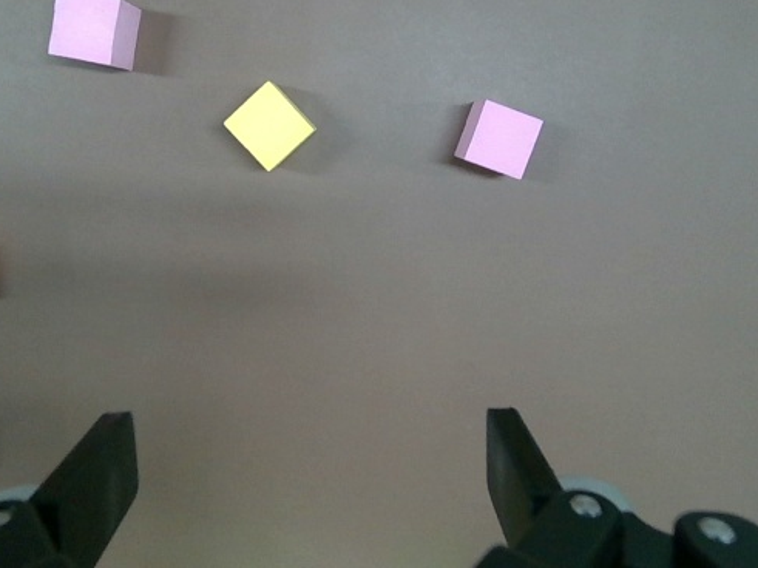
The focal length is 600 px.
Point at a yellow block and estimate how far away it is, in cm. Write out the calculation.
Pixel: (267, 124)
Edge pixels: (246, 100), (292, 150)
Span in pixels = √((292 - 246)² + (150 - 100)²) = 68 px
Physical span ≈ 6.4 cm
Distance = focal length · physical span / span in pixels = 600 · 6.4 / 68 = 56.5 cm
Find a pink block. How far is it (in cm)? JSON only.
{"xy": [96, 27], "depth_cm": 55.5}
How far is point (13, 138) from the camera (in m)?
0.63
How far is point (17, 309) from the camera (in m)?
0.65
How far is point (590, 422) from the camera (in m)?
0.67
